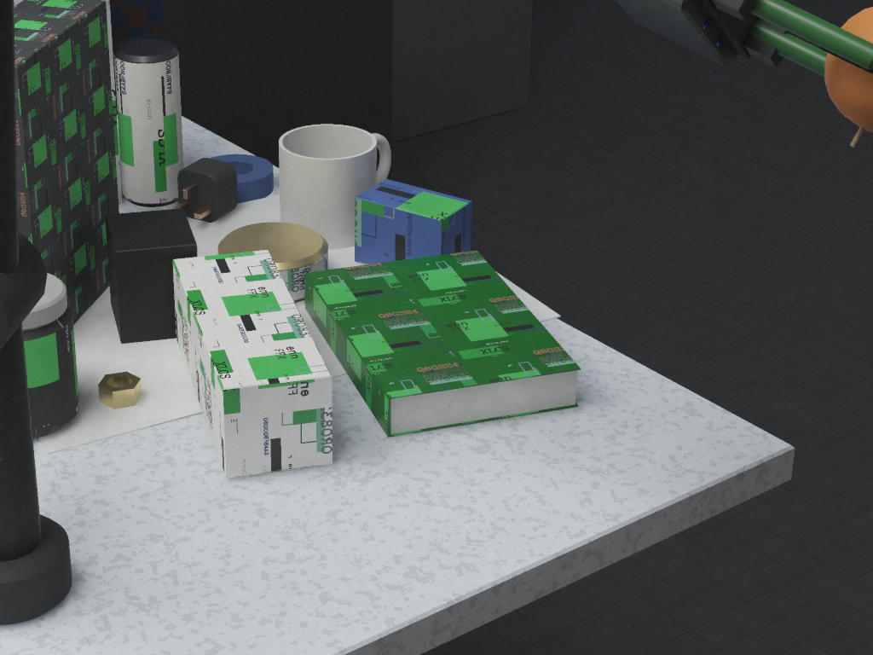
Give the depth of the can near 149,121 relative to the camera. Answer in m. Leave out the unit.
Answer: 1.53
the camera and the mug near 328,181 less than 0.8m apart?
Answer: no
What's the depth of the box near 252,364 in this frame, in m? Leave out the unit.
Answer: 1.18
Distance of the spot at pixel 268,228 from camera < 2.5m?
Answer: yes
